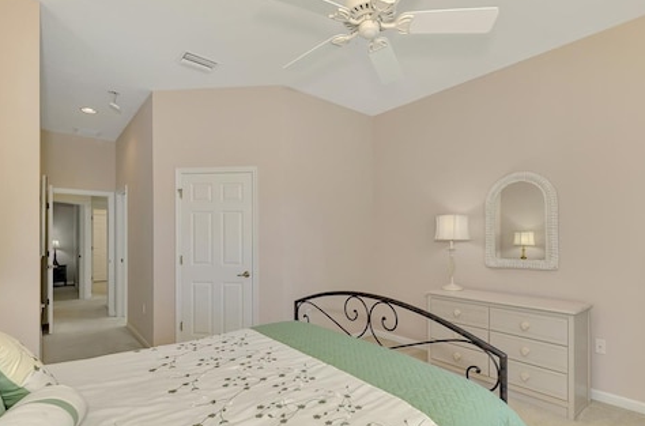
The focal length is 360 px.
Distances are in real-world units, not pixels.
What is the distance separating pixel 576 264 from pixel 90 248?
26.7 feet

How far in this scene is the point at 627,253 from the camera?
112 inches

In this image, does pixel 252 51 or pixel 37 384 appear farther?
pixel 252 51

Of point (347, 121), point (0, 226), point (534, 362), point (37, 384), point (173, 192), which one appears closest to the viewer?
point (37, 384)

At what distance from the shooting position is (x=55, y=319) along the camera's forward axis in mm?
5566

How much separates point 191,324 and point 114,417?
282 cm

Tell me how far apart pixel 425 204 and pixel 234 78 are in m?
2.47

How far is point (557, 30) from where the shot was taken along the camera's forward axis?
3.03m

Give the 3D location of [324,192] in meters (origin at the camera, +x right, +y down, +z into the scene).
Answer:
(0.02, -0.23, 4.37)

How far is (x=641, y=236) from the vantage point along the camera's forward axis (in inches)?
110

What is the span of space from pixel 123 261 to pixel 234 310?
268cm

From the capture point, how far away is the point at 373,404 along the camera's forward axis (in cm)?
128

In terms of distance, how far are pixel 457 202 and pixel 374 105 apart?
5.20 feet

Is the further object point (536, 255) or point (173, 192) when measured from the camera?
point (173, 192)

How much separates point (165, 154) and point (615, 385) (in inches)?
181

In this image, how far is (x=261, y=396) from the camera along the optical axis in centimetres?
137

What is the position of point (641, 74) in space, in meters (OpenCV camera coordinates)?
(2.37, -1.02, 2.89)

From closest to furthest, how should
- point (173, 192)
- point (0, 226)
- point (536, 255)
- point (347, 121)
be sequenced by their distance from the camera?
point (0, 226) → point (536, 255) → point (173, 192) → point (347, 121)

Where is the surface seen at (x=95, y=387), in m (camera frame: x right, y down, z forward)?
(-0.94, 0.73, 1.44)

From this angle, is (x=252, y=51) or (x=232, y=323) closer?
(x=252, y=51)

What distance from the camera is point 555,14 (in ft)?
9.20

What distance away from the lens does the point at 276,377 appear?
1556 mm

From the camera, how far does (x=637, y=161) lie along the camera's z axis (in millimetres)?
2868
